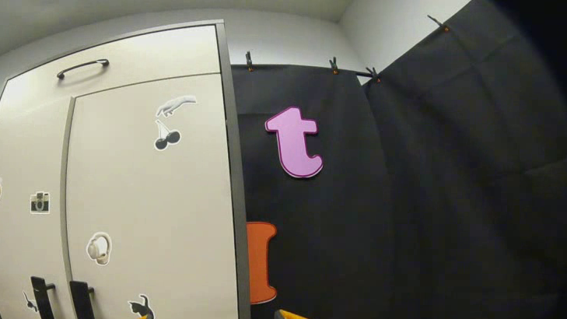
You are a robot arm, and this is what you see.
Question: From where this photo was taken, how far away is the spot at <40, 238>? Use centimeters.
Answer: Roughly 23.1 centimeters.

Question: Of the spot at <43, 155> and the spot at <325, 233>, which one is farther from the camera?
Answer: My answer is the spot at <325, 233>.

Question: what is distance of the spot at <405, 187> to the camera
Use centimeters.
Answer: 95.0 centimeters, roughly.

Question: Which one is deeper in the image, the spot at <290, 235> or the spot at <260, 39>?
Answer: The spot at <260, 39>, by depth.

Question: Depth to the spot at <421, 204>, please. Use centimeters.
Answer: I'd estimate 85.5 centimeters.

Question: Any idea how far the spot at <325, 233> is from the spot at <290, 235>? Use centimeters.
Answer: Roughly 13.7 centimeters.

